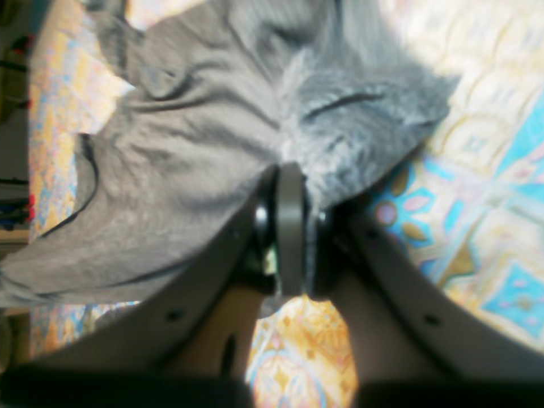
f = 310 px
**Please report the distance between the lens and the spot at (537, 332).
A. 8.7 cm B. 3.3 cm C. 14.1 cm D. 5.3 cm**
C.

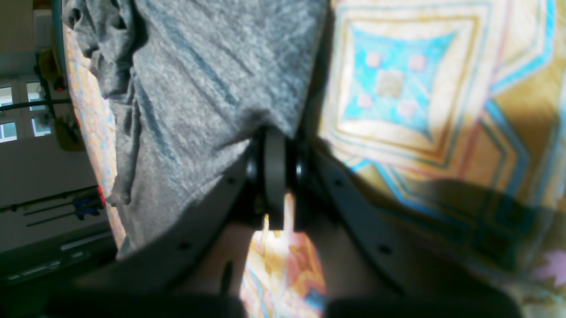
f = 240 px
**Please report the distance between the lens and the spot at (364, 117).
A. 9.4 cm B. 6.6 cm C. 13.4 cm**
A.

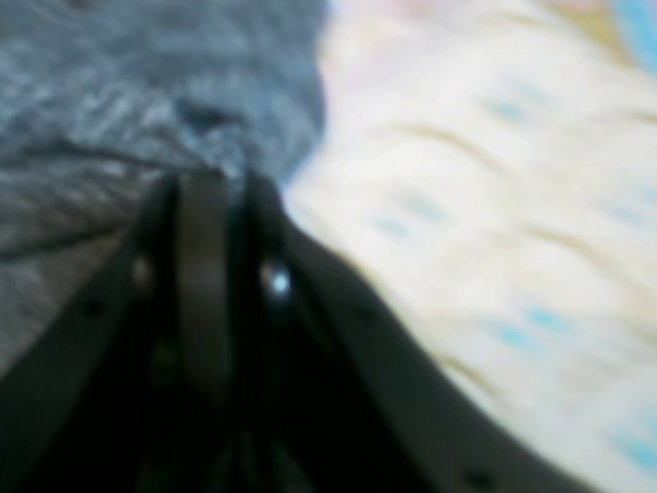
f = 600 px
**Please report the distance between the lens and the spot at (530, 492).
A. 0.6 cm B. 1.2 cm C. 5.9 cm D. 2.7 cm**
C.

